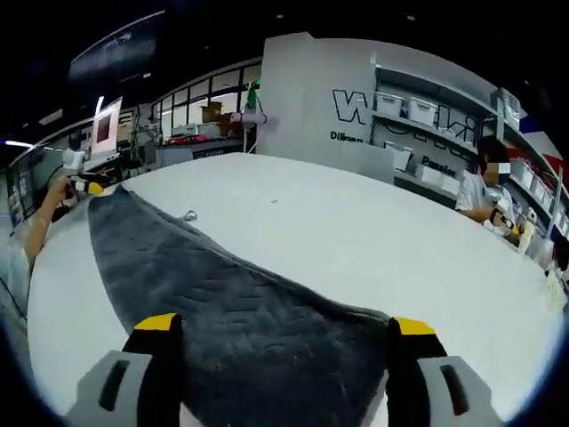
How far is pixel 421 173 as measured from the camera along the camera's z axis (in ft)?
5.41

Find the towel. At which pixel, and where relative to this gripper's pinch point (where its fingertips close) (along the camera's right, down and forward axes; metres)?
(204,284), offset (-0.097, 0.005, 0.052)

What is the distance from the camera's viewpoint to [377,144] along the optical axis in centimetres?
218.8

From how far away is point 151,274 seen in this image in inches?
6.97

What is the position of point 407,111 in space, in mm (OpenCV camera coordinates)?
(1336, -1271, 1425)

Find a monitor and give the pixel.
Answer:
(108,124)

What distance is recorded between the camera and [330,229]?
1.144 ft

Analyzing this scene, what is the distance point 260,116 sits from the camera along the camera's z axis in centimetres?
219.1

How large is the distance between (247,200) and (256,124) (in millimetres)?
2399

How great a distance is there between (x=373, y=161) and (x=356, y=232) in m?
1.22

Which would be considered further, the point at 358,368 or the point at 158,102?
the point at 158,102

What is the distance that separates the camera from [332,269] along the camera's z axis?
24.7 centimetres

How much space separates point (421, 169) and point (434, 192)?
1.412 feet

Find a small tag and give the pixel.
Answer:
[189, 215]

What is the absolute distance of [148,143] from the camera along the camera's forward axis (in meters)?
3.29

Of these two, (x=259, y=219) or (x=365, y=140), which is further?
(x=365, y=140)

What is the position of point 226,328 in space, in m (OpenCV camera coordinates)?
(-0.050, 0.085, 0.135)

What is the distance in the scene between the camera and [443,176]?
4.874 feet

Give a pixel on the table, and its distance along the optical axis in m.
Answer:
[356,231], 0.347 m

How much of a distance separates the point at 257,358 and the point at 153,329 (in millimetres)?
78

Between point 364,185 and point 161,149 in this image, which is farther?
point 161,149
